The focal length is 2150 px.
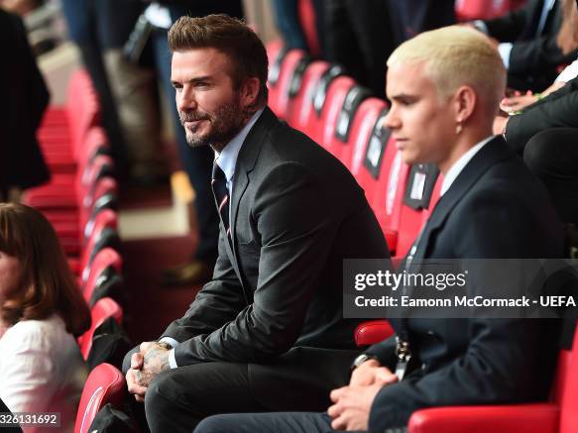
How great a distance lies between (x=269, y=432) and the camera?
12.3ft

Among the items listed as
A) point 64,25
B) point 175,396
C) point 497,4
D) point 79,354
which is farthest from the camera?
point 64,25

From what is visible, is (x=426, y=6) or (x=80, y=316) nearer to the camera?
(x=80, y=316)

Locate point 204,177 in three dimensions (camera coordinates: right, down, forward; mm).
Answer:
(-339, -156, 8641)

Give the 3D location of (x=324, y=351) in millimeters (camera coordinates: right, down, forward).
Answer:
(71, 268, 4262)

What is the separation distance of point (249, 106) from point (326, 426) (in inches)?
36.0

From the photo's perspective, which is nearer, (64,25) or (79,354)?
(79,354)

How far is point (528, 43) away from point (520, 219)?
10.7ft

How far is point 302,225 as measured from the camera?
4047mm

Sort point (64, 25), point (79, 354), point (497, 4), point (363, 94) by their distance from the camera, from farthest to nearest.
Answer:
point (64, 25) > point (497, 4) > point (363, 94) > point (79, 354)

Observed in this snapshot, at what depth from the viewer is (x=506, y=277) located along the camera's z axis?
3.14 m

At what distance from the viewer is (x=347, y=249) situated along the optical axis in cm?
421

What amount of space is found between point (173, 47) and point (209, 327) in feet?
2.18

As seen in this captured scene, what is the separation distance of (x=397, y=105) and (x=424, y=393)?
1.58 feet

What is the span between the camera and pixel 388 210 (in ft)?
19.7

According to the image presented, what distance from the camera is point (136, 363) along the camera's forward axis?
4320mm

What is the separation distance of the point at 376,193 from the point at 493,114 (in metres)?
2.99

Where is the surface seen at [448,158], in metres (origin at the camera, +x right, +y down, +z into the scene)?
(0.25, -0.09, 3.40)

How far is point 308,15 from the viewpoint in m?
11.7

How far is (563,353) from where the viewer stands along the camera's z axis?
3197 mm

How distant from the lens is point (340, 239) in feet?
13.7

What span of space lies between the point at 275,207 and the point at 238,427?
0.52 m
